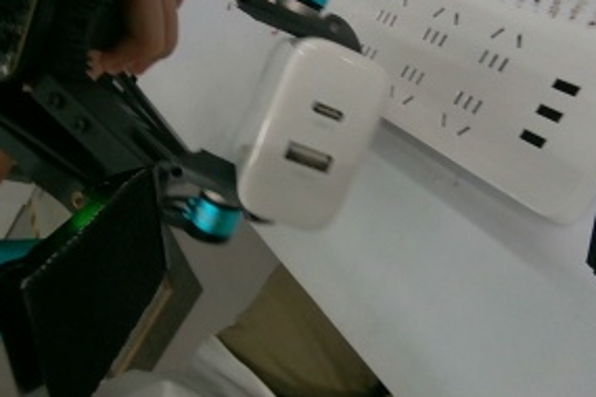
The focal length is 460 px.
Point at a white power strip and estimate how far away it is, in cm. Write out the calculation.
Position in the image: (525, 92)
Edge pixels: (458, 164), (510, 9)
Apparent size = sqrt((510 - 458)**2 + (164 - 9)**2) = 163 px
Physical size ~ 8.6 cm
Distance from the camera = focal length * physical size / apparent size = 460 * 8.6 / 163 = 24.3 cm
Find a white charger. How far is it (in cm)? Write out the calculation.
Position in the image: (314, 118)
Edge pixels: (274, 220), (340, 46)
Apparent size = sqrt((340 - 274)**2 + (220 - 46)**2) = 186 px
Physical size ~ 4.6 cm
Distance from the camera = focal length * physical size / apparent size = 460 * 4.6 / 186 = 11.4 cm
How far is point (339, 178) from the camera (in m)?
0.115
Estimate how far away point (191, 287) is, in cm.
136.4
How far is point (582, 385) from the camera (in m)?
0.202
